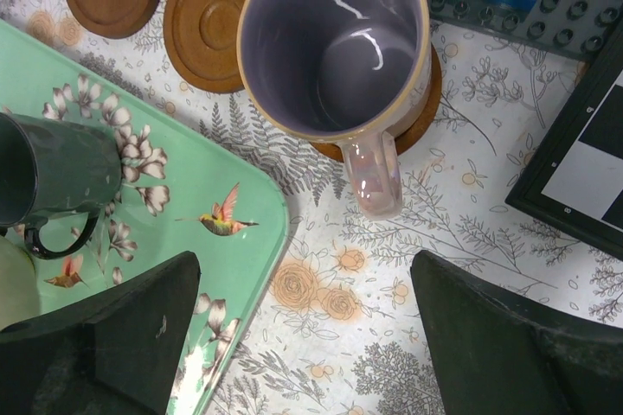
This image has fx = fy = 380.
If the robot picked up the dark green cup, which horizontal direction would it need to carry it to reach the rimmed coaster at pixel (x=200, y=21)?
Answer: Right
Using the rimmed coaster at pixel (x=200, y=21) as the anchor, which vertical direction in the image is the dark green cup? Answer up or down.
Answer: Down
